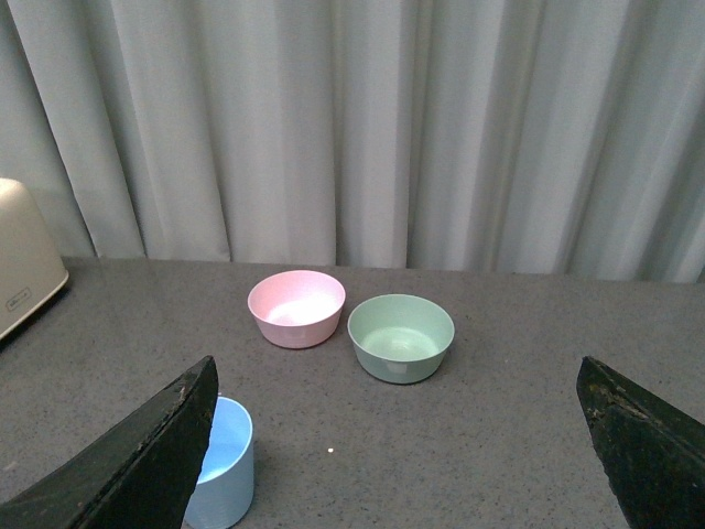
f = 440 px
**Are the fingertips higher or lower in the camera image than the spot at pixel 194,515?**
higher

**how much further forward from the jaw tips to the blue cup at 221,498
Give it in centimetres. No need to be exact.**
11

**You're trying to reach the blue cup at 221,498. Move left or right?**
left

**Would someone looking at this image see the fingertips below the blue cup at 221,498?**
no

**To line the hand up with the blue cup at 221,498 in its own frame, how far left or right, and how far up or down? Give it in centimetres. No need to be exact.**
10 left, 23 down

